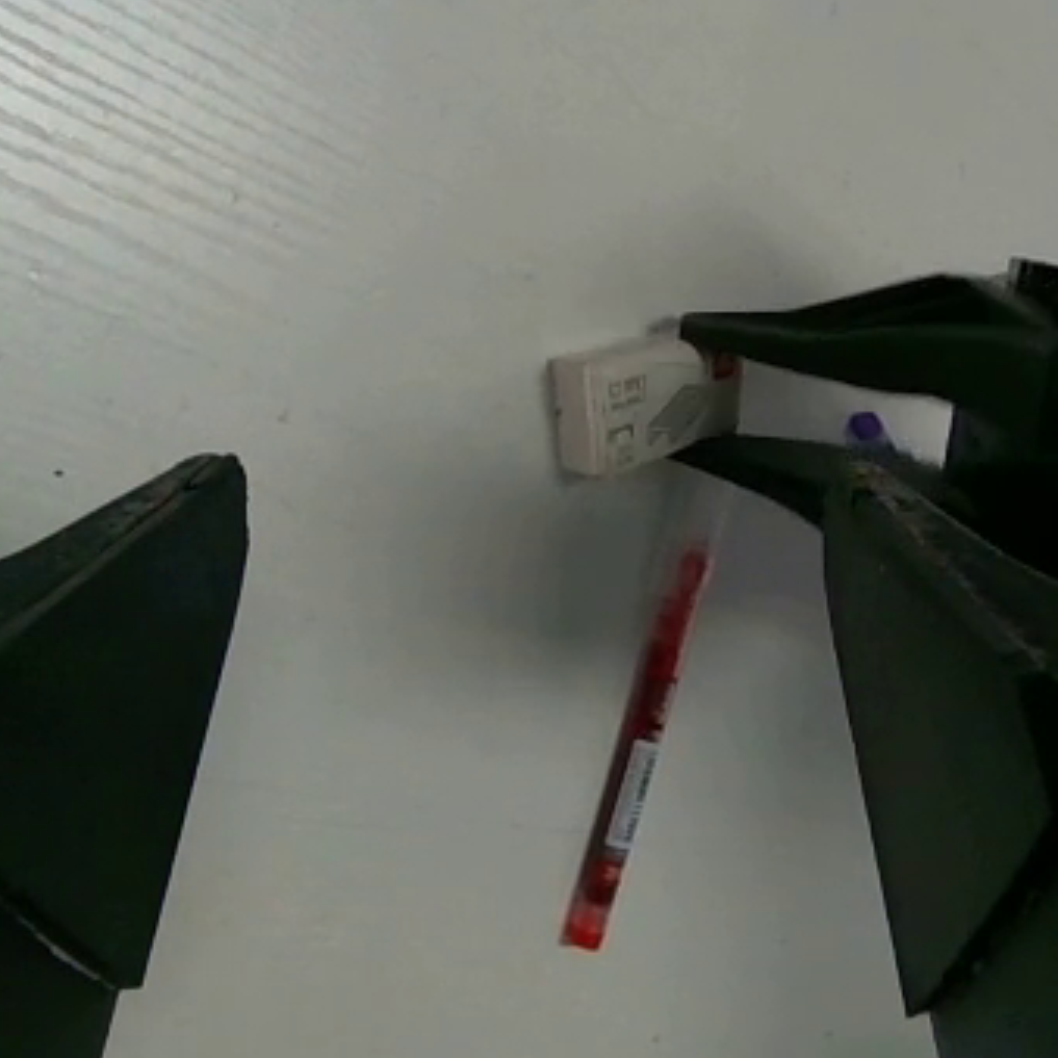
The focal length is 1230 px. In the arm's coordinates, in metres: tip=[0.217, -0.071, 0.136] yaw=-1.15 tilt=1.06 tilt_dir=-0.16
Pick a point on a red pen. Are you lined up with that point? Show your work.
Red pen: pixel (691, 557)
Going straight down, the gripper lands at: (102, 400)
Offset right in the picture ≈ 0.167 m
Offset up in the picture ≈ -0.058 m
Picture right, in the arm's axes = (cos(yaw), sin(yaw)) = (cos(-1.15), sin(-1.15)) = (0.408, -0.913)
Picture up, in the arm's axes = (-sin(yaw), cos(yaw)) = (0.913, 0.408)
Move = offset right · picture right + offset up · picture up = 0.167 · (0.408, -0.913) + (-0.058) · (0.913, 0.408) = (0.015, -0.176) m
Goal = tip + move = (0.217, -0.071) + (0.015, -0.176) = (0.232, -0.247) m
Length of the move = √(0.015² + (-0.176)²) = 0.177 m
Lined up (within 0.02 m)? 0.177 ≥ 0.02, so no
